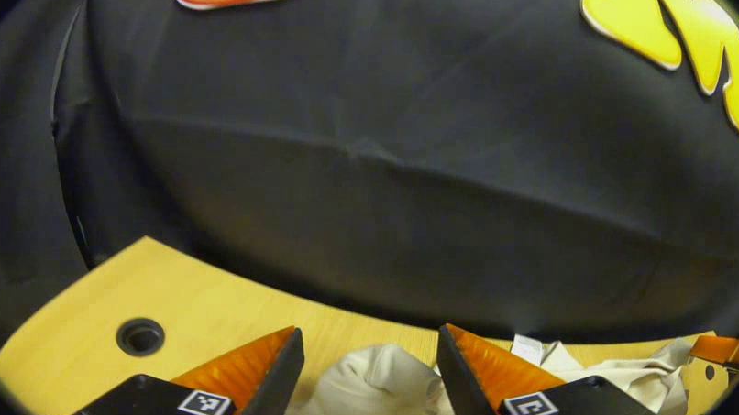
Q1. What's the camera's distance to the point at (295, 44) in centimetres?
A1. Approximately 19.2 centimeters

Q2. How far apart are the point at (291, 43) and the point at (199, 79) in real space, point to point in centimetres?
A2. Approximately 10.3 centimeters

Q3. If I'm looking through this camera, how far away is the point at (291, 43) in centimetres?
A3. Approximately 19.2 centimeters

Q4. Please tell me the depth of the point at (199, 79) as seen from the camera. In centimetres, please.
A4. Approximately 21.9 centimeters

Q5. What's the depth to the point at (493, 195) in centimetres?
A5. Approximately 20.1 centimeters

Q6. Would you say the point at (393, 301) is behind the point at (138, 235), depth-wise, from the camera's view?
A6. No

